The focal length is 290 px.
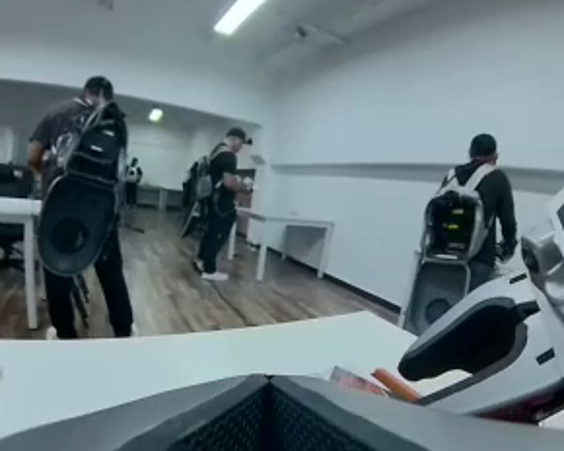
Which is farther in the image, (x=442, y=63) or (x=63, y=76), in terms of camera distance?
(x=63, y=76)

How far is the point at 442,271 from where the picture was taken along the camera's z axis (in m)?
1.56

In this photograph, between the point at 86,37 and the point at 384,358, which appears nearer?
the point at 384,358

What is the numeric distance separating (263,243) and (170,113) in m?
3.76

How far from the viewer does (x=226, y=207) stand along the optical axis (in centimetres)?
296.2

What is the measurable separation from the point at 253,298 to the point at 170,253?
163.8cm

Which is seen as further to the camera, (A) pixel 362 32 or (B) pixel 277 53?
(B) pixel 277 53

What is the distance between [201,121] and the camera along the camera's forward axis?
556.1cm

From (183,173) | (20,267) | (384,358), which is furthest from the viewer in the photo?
(183,173)

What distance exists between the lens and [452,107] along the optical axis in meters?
2.29

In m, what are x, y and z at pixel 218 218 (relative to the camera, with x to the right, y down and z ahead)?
(-0.644, -0.072, 2.952)

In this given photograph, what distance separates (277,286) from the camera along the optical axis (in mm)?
3087

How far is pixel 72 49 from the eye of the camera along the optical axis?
300.9 centimetres

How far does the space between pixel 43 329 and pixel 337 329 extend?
178.9 cm

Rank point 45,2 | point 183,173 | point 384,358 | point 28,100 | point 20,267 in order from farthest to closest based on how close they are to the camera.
point 183,173 → point 28,100 → point 45,2 → point 20,267 → point 384,358

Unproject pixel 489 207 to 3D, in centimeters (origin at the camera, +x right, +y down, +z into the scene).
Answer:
(116.2, -10.8, 147.5)

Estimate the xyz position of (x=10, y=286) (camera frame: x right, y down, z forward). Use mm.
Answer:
(-2103, 470, 1742)

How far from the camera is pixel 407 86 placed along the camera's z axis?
2647 mm

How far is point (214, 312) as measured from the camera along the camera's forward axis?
87.10 inches

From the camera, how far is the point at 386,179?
2952 millimetres

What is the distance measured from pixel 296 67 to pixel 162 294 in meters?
3.68

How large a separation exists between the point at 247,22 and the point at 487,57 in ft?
9.56

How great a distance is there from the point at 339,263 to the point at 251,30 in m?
3.36
